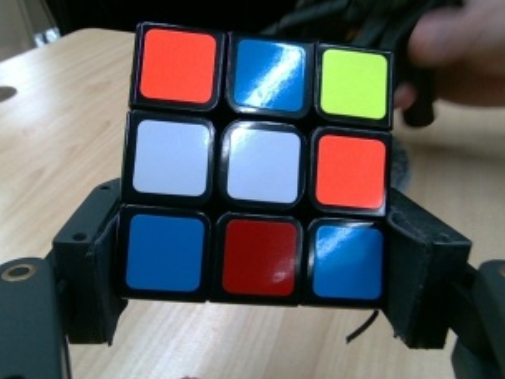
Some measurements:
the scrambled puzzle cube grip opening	6.1 centimeters
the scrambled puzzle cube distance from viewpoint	8.3 centimeters
